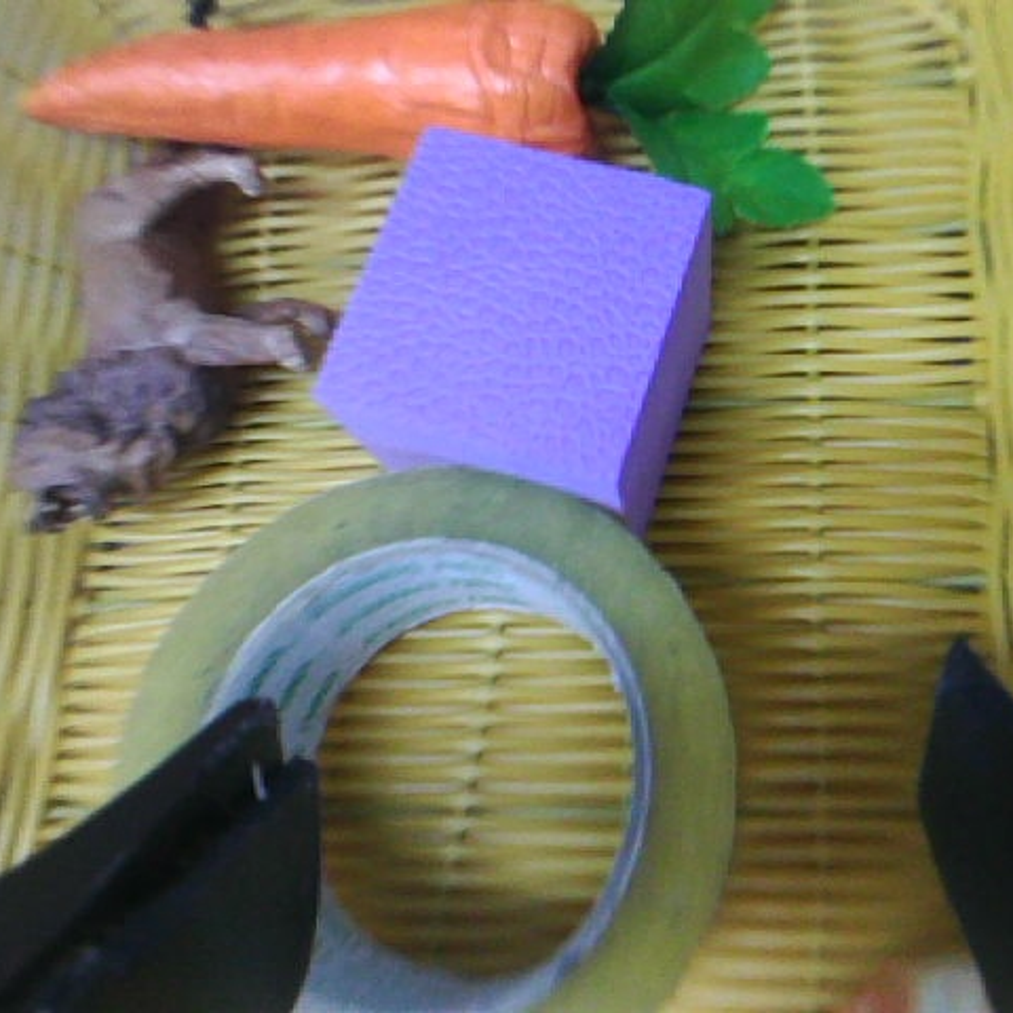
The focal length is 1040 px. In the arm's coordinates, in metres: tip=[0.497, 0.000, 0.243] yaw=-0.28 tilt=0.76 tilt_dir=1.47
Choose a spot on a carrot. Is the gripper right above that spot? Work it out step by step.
Carrot: at (366, 83)
Going straight down, the gripper lands at: (680, 811)
Error right in the picture: about -0.063 m
Error up in the picture: about 0.160 m
Picture right, in the arm's axes = (cos(yaw), sin(yaw)) = (cos(-0.28), sin(-0.28)) = (0.961, -0.276)
Picture up, in the arm's axes = (-sin(yaw), cos(yaw)) = (0.276, 0.961)
Move = error right * picture right + error up * picture up = -0.063 * (0.961, -0.276) + 0.160 * (0.276, 0.961) = (-0.016, 0.171) m
Goal = tip + move = (0.497, 0.000) + (-0.016, 0.171) = (0.481, 0.171) m
Distance to move = sqrt((-0.016)^2 + 0.171^2) = 0.172 m
Lined up (within 0.02 m)? 0.172 >= 0.02, so no
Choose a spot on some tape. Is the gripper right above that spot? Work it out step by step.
Tape: at (389, 553)
Going straight down, the gripper lands at: (680, 811)
Error right in the picture: about -0.053 m
Error up in the picture: about 0.048 m
Picture right, in the arm's axes = (cos(yaw), sin(yaw)) = (cos(-0.28), sin(-0.28)) = (0.961, -0.276)
Picture up, in the arm's axes = (-sin(yaw), cos(yaw)) = (0.276, 0.961)
Move = error right * picture right + error up * picture up = -0.053 * (0.961, -0.276) + 0.048 * (0.276, 0.961) = (-0.038, 0.061) m
Goal = tip + move = (0.497, 0.000) + (-0.038, 0.061) = (0.459, 0.061) m
Distance to move = sqrt((-0.038)^2 + 0.061^2) = 0.072 m
Lined up (within 0.02 m)? 0.072 >= 0.02, so no
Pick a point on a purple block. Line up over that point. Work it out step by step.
Purple block: at (524, 328)
Going straight down, the gripper lands at: (680, 811)
Error right in the picture: about -0.022 m
Error up in the picture: about 0.084 m
Picture right, in the arm's axes = (cos(yaw), sin(yaw)) = (cos(-0.28), sin(-0.28)) = (0.961, -0.276)
Picture up, in the arm's axes = (-sin(yaw), cos(yaw)) = (0.276, 0.961)
Move = error right * picture right + error up * picture up = -0.022 * (0.961, -0.276) + 0.084 * (0.276, 0.961) = (0.002, 0.087) m
Goal = tip + move = (0.497, 0.000) + (0.002, 0.087) = (0.499, 0.087) m
Distance to move = sqrt(0.002^2 + 0.087^2) = 0.087 m
Lined up to begin with (within 0.02 m)? 0.087 >= 0.02, so no
